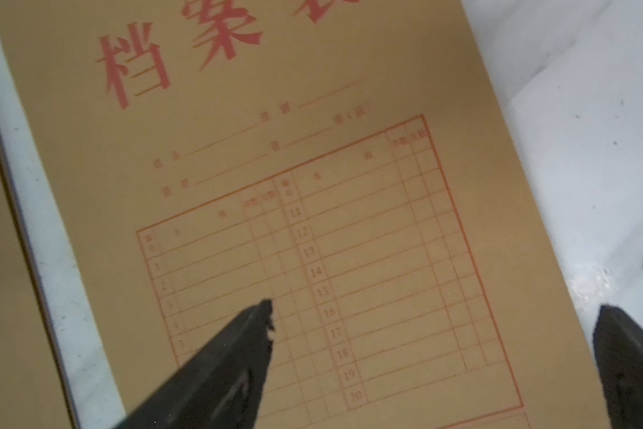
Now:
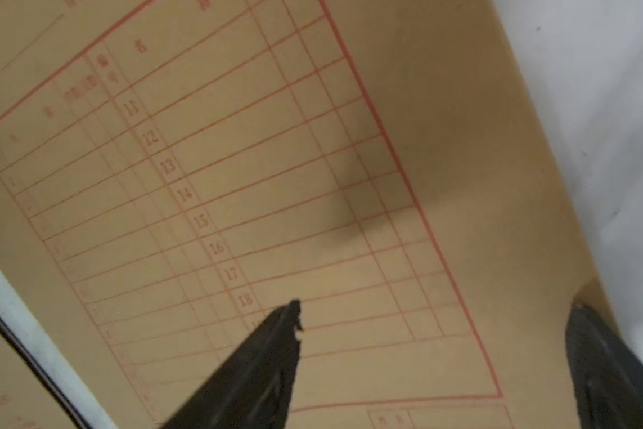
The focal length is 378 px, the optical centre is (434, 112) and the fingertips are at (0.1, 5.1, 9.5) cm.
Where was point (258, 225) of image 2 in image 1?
[367, 292]
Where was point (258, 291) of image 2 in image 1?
[355, 345]
